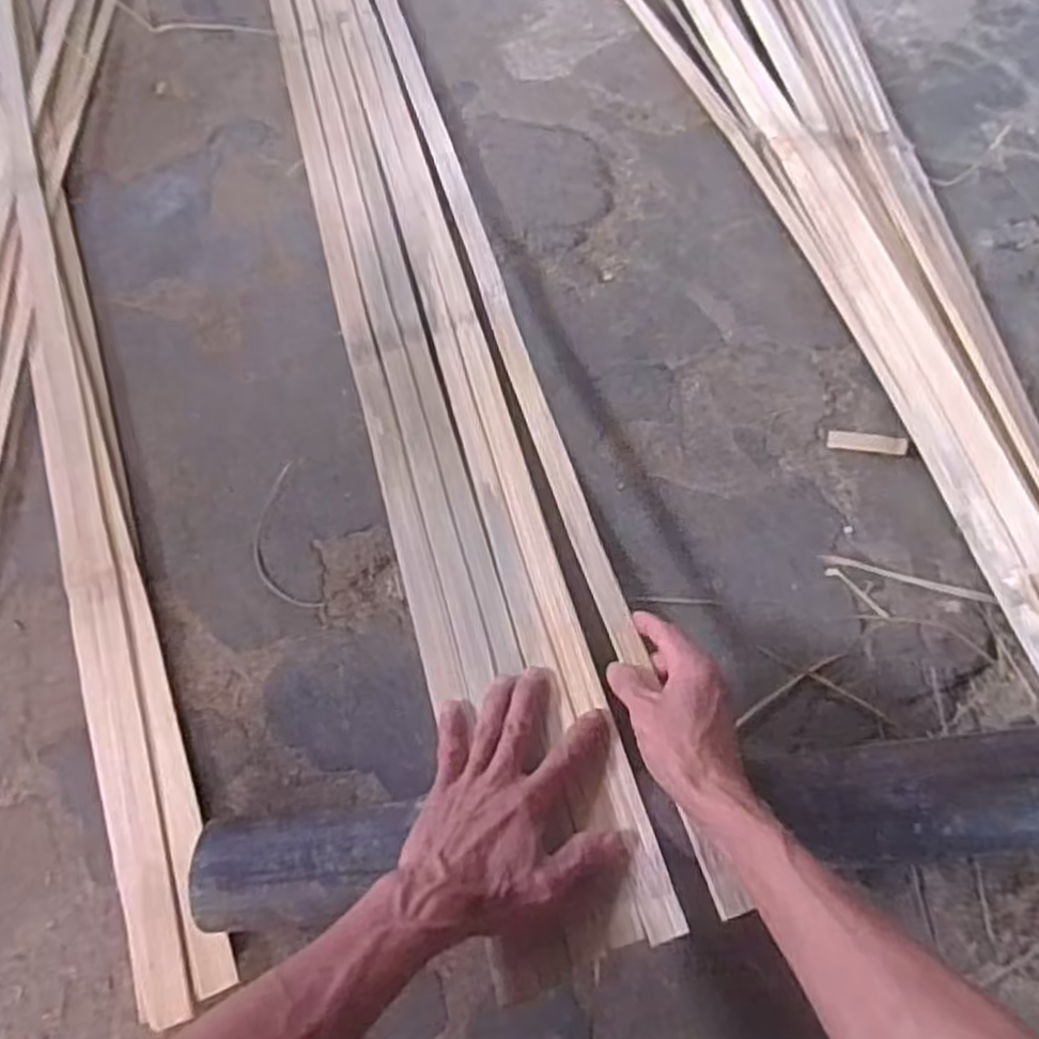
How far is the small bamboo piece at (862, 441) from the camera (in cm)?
65.5
